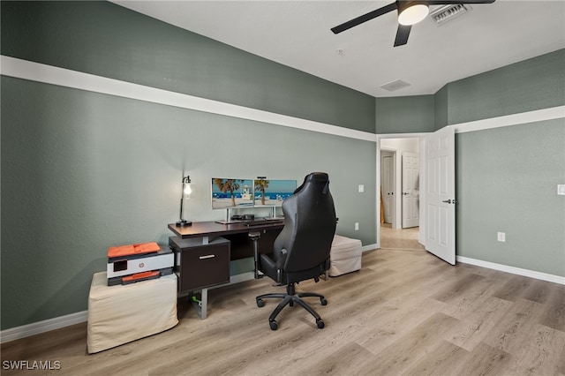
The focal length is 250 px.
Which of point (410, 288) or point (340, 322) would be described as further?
point (410, 288)

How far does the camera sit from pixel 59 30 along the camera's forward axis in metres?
2.04

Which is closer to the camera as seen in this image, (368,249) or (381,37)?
(381,37)

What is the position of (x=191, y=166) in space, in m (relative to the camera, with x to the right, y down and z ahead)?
(-0.99, -0.23, 2.66)

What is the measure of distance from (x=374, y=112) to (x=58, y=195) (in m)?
4.67

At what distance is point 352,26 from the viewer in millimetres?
2041

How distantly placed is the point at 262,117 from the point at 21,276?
8.86 ft

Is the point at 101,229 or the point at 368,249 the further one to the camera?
the point at 368,249

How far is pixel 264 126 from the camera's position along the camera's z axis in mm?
3213

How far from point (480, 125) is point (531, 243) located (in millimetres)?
1735

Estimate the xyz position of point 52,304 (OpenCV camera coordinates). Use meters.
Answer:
(-1.88, 0.95, 2.01)

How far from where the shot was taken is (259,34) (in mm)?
2754

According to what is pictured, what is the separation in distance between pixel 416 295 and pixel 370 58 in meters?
2.95

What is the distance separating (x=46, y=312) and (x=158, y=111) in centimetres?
196

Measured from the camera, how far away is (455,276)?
3197 millimetres

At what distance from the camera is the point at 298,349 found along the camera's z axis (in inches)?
69.1

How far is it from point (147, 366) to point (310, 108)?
3438mm

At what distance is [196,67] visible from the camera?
2.72 m

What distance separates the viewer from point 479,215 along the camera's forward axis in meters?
3.70

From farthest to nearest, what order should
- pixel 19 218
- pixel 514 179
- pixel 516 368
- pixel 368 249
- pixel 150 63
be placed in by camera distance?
pixel 368 249, pixel 514 179, pixel 150 63, pixel 19 218, pixel 516 368

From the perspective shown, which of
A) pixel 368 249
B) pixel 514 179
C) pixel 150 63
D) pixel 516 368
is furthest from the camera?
pixel 368 249

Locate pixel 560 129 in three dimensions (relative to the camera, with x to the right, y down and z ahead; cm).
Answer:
(340, -72, 301)

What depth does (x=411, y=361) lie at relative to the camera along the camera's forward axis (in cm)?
164
